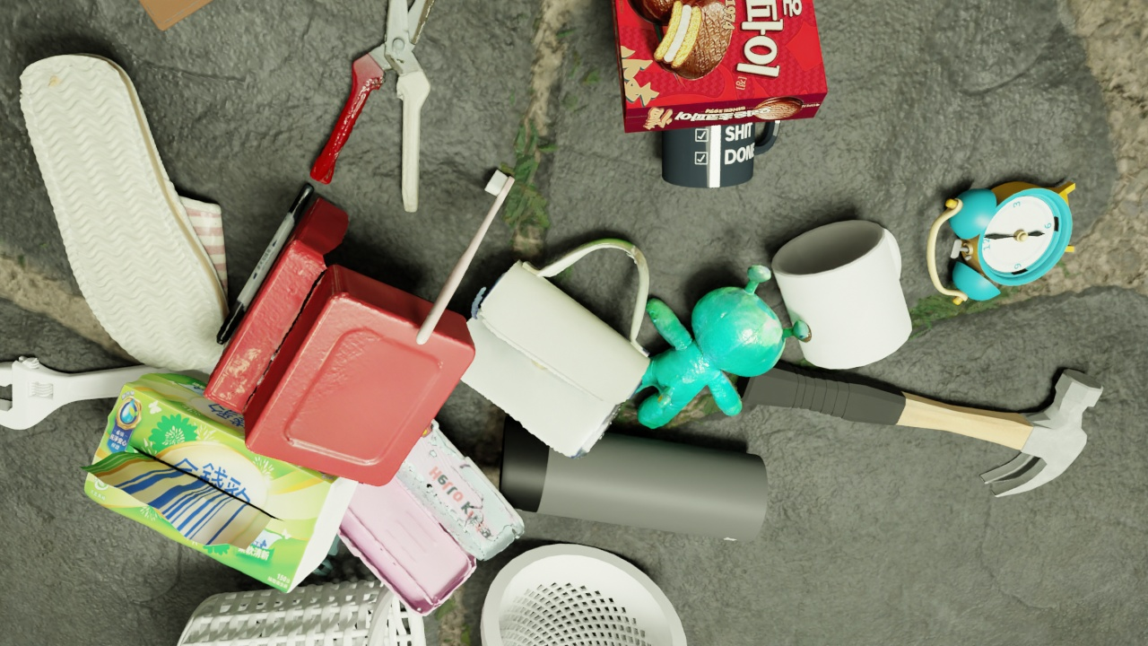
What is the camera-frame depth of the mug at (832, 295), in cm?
69.0
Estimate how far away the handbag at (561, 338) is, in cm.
68.5
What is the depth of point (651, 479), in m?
0.719
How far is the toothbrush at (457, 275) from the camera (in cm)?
62.5
